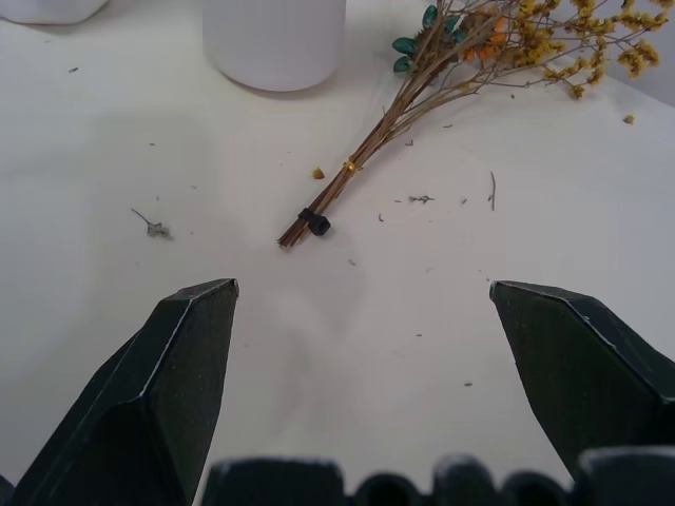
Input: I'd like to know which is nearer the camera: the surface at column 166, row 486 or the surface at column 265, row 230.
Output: The surface at column 166, row 486.
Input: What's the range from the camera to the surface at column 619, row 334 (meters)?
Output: 0.069m.
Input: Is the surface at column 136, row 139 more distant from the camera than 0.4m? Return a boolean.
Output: False
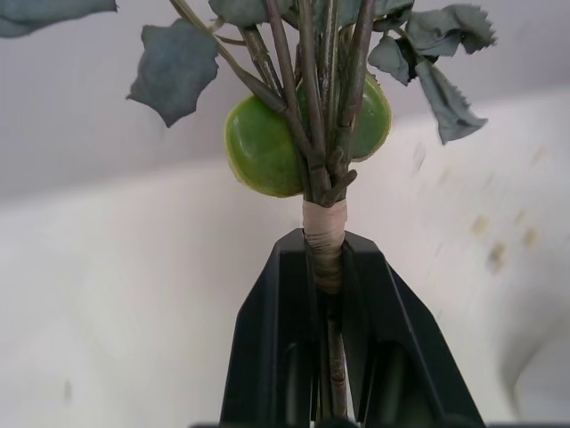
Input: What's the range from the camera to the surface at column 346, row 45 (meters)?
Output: 0.080m.
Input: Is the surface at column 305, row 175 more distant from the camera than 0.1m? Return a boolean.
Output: False
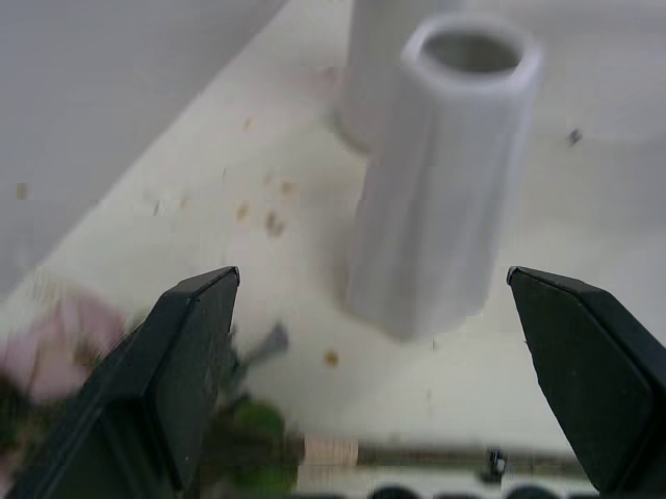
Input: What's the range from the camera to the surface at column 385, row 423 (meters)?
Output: 0.202m.
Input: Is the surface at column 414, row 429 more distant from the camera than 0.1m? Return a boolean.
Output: True
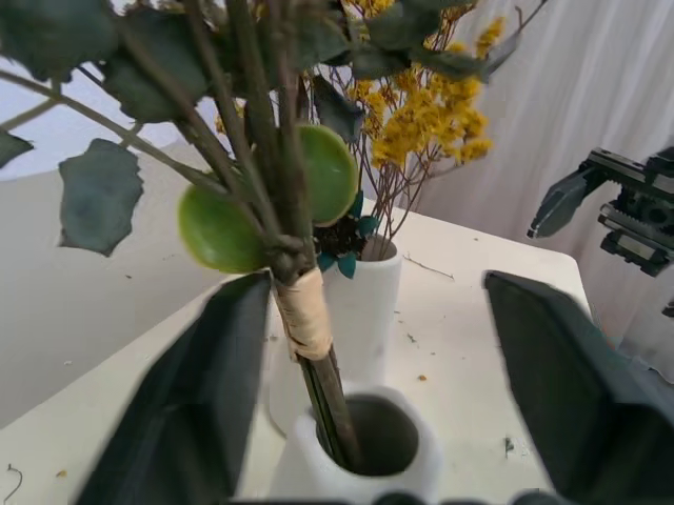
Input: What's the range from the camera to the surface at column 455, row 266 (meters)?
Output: 0.584m.
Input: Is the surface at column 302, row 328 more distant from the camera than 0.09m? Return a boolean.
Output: True
